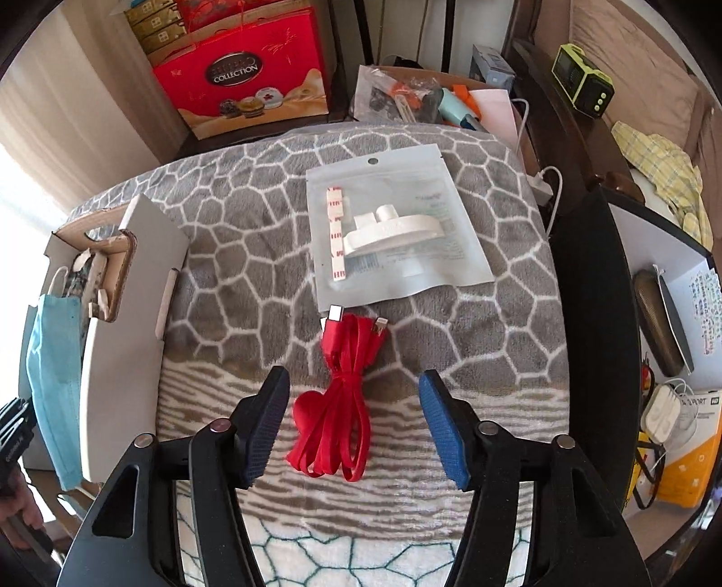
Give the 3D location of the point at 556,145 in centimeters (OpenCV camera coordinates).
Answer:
(33.1, -25.3, 31.3)

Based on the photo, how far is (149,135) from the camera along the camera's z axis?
43.1 centimetres

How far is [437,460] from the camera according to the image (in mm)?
125

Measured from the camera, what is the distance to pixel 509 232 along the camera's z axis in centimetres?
16.5

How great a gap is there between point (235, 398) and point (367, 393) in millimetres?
77

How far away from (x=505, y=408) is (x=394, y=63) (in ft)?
3.05

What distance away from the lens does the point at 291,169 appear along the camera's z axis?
0.642 ft

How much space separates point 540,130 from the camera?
1.175ft

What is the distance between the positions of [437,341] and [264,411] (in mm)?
99

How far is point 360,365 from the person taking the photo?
131 mm

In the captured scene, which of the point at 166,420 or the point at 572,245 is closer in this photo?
the point at 166,420

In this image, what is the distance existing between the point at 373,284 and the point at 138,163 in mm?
587

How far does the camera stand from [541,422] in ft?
0.41

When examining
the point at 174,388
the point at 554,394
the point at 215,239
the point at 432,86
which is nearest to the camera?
the point at 554,394

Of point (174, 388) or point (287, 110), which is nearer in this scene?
point (174, 388)

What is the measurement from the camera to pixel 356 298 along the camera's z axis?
0.508ft

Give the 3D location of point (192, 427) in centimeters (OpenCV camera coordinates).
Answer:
(-10.2, 8.1, 14.0)
